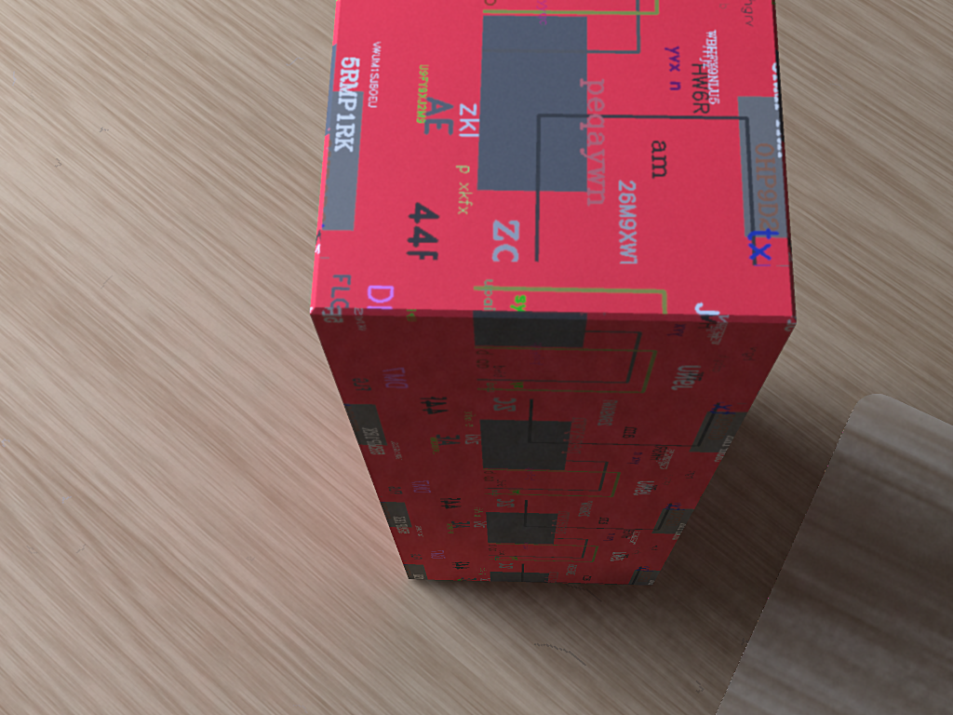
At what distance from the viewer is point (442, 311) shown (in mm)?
183

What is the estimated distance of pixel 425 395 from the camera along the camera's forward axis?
0.706ft

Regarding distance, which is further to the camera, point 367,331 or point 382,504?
point 382,504

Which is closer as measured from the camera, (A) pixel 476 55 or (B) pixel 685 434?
(A) pixel 476 55

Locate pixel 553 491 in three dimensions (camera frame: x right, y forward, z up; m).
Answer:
(0.016, 0.271, -0.029)

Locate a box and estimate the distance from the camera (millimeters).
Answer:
(550,270), 184 millimeters

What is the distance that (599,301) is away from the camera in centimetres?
18.2

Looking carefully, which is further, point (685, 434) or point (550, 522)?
point (550, 522)

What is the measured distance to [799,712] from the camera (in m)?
0.350

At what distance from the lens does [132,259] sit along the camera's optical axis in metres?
0.406

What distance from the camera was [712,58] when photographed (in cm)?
19.7

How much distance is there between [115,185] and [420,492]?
0.644 feet

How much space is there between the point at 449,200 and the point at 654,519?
0.127m

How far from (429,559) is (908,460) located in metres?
0.147

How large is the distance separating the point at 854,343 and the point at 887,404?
0.071 ft

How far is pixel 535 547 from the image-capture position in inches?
12.69

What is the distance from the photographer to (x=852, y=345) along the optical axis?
0.389 metres

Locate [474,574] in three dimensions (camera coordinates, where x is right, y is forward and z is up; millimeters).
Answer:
(-1, 357, -62)
